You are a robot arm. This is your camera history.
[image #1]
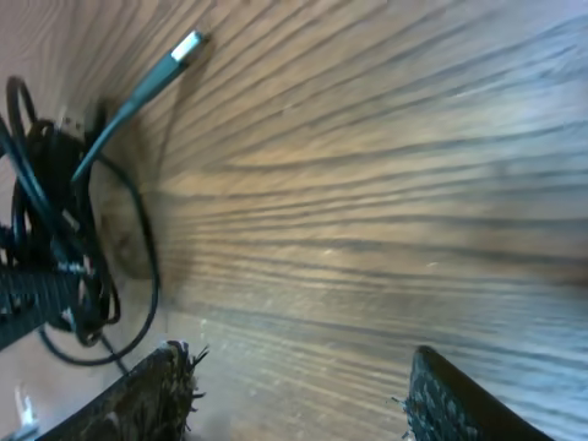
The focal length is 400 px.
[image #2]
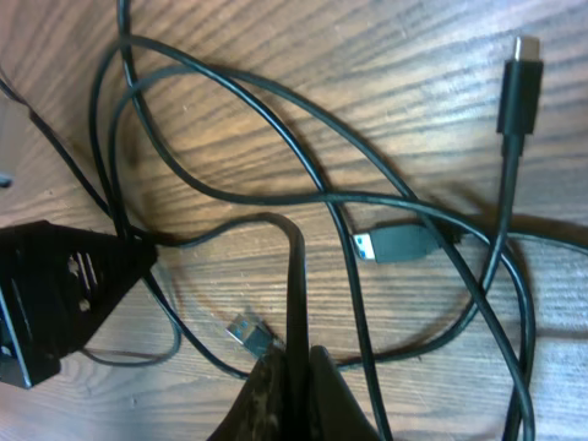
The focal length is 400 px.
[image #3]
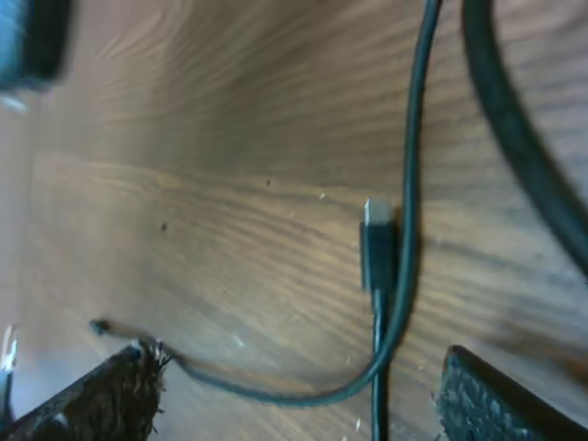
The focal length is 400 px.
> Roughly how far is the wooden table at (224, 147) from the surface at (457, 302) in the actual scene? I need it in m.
Approximately 0.152 metres.
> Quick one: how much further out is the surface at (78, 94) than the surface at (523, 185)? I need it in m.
Approximately 0.379 metres.
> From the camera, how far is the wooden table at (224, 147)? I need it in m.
Approximately 0.225 metres.
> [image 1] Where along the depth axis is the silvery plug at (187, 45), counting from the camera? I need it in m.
Approximately 0.178 metres.
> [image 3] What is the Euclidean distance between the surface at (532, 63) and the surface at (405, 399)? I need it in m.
Approximately 0.110 metres.
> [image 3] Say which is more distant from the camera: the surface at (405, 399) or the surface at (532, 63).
The surface at (405, 399).
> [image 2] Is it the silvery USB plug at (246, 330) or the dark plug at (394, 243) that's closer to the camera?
The dark plug.
